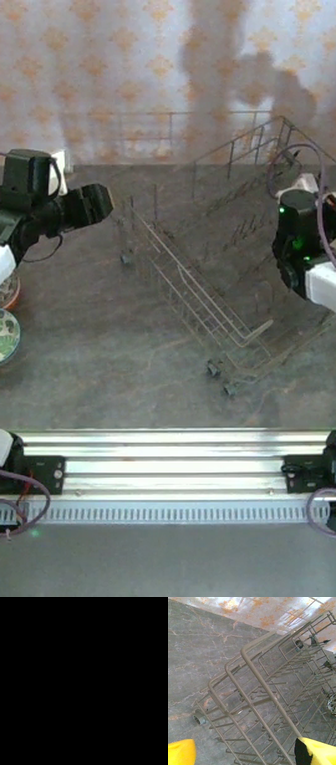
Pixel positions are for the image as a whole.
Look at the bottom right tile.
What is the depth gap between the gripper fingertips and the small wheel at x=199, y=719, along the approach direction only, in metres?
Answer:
0.180 metres
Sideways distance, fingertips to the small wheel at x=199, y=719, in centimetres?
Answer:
9.2 centimetres left
